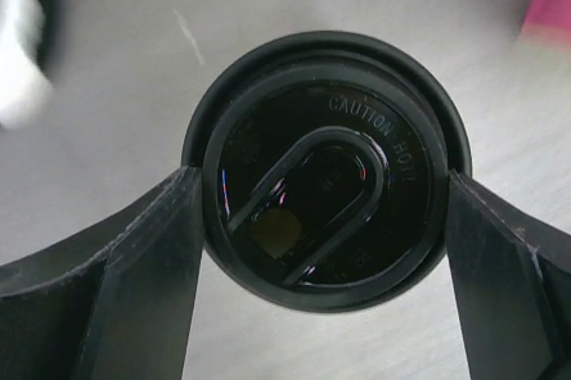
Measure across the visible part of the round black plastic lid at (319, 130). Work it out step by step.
Actual size ≈ 8.0 cm
Edge pixels: (294, 36), (367, 305)
Size in the image = √((367 − 294)² + (305 − 36)²) = 279 px
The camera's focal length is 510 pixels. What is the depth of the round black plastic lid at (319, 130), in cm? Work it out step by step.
Distance = focal length × actual size / size in the image = 510 × 8.0 / 279 = 14.6 cm
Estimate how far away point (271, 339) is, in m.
0.356
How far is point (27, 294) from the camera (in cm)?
5.6
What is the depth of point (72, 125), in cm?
34.0
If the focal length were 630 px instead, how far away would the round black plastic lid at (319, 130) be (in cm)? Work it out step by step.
Distance = focal length × actual size / size in the image = 630 × 8.0 / 279 = 18.1 cm
